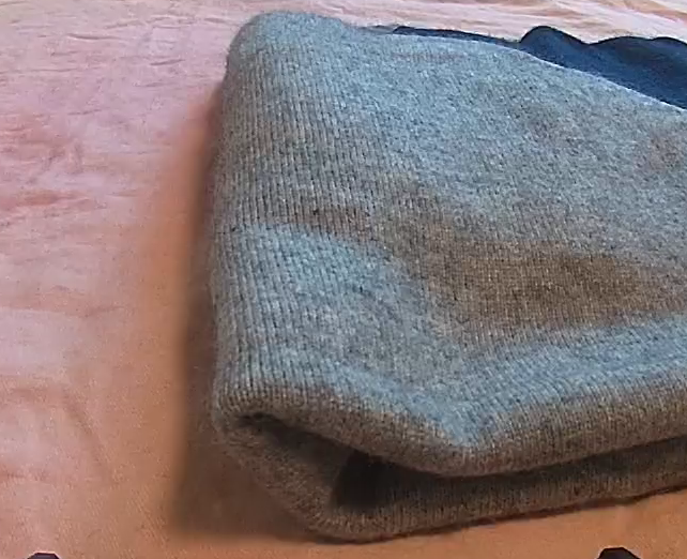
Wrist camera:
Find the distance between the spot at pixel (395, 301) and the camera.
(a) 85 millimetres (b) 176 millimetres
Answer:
(b) 176 millimetres
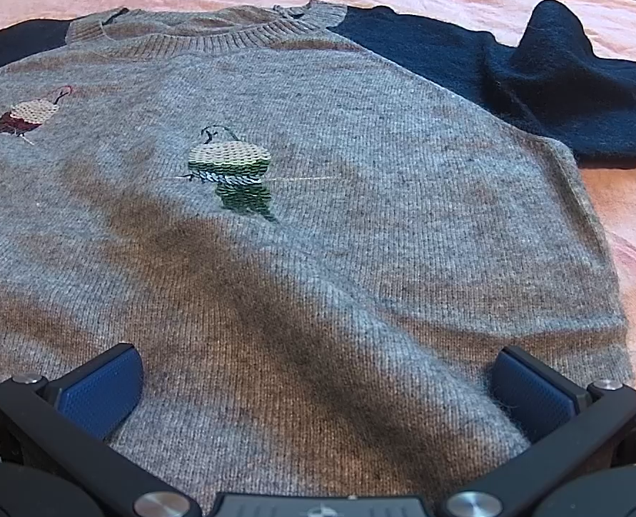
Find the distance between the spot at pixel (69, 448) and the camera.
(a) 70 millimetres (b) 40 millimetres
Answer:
(a) 70 millimetres
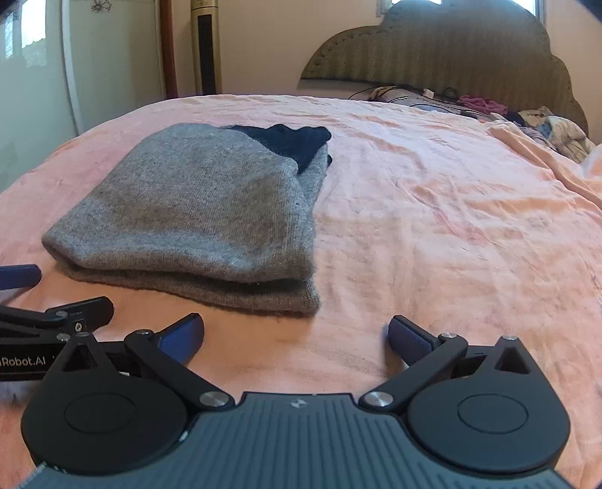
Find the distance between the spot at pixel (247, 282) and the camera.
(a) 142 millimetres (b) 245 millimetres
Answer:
(a) 142 millimetres
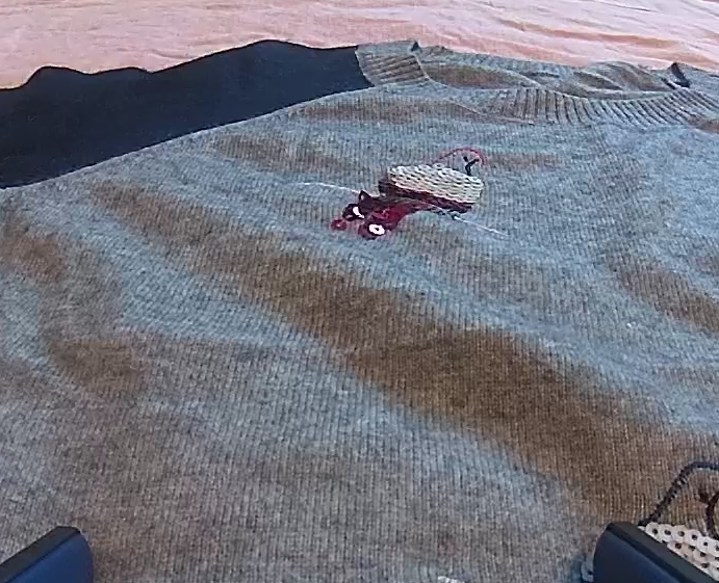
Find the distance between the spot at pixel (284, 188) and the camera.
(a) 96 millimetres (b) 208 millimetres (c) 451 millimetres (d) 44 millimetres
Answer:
(b) 208 millimetres
